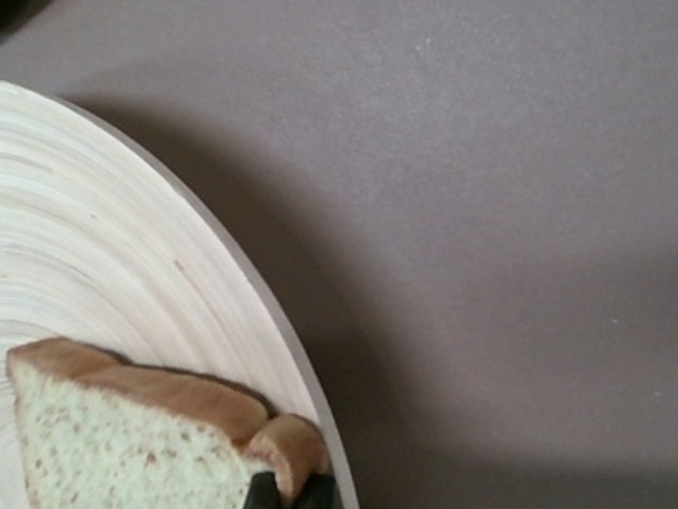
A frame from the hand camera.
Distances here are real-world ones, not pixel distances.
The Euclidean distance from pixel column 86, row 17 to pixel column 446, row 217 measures 0.141 m.
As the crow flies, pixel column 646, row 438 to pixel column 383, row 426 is 0.072 m.
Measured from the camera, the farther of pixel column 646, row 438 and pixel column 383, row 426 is pixel column 383, row 426.
